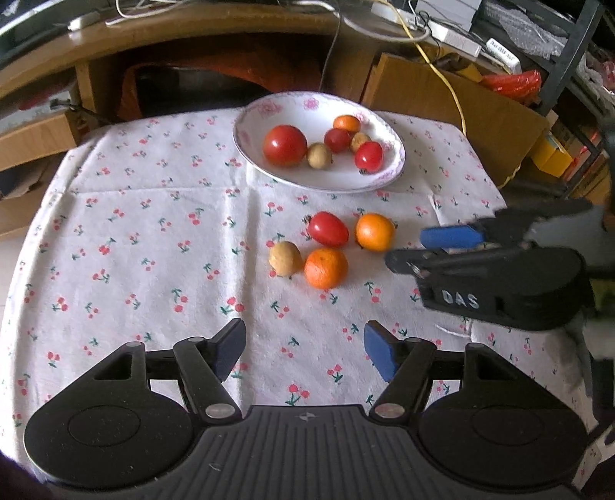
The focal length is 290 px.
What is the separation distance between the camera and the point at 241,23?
9.36 inches

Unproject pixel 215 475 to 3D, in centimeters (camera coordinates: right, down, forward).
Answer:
(-1.7, 3.9, 3.9)

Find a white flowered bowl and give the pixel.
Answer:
(269,169)

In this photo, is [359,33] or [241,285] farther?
[359,33]

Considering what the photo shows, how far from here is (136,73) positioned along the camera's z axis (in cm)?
28.7

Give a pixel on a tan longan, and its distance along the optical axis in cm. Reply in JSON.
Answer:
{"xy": [285, 259], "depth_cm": 20.4}

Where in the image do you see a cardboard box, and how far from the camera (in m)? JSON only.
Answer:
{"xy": [419, 93], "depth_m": 0.345}

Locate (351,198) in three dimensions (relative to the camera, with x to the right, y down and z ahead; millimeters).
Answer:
(43, -60, 274)

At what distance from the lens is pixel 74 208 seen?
0.701ft

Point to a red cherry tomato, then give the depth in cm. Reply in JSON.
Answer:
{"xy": [328, 229], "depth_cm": 22.4}

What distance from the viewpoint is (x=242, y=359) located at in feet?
0.594

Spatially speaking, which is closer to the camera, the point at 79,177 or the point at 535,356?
the point at 535,356

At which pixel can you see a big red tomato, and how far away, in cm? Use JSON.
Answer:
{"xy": [285, 145], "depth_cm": 24.5}

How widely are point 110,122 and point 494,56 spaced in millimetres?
779

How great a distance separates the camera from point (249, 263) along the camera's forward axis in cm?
21.9

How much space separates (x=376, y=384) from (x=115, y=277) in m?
0.214

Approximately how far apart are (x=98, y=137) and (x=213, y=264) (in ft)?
0.855

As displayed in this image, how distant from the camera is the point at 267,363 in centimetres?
18.3

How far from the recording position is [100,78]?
24.7cm

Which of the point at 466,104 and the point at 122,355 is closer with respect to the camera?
the point at 122,355

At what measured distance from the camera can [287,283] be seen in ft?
0.709

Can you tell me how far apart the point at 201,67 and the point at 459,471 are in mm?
449
